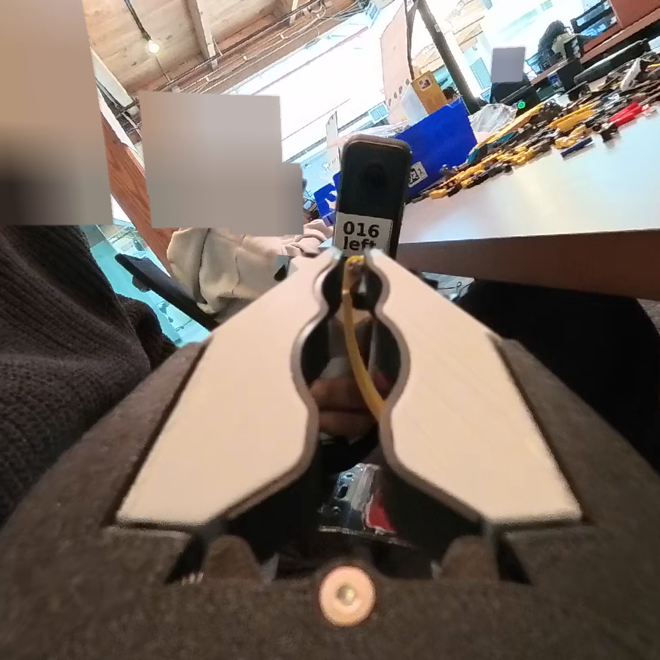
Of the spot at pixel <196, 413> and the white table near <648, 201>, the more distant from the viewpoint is the white table near <648, 201>.
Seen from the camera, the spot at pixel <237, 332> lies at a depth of 10 centimetres.
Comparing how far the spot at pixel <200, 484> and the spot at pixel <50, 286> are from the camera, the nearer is the spot at pixel <200, 484>.
